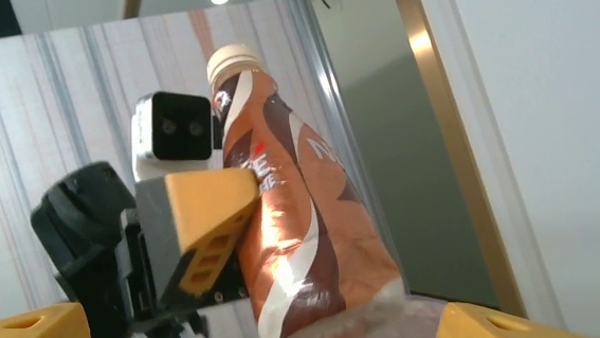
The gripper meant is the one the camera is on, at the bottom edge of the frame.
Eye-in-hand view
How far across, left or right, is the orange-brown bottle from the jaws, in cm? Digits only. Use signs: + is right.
+2.0

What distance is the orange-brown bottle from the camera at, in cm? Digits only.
13.4

